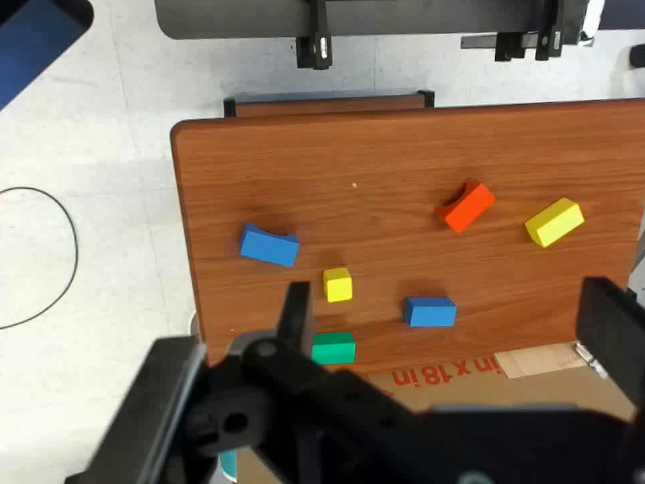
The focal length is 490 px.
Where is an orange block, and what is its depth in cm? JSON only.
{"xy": [467, 205], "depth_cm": 59.8}
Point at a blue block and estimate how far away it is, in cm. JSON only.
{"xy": [429, 313], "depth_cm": 64.1}
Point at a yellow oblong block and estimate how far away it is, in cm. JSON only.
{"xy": [555, 222], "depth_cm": 63.9}
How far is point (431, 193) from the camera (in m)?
0.596
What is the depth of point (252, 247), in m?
0.545
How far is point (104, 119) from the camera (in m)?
1.129
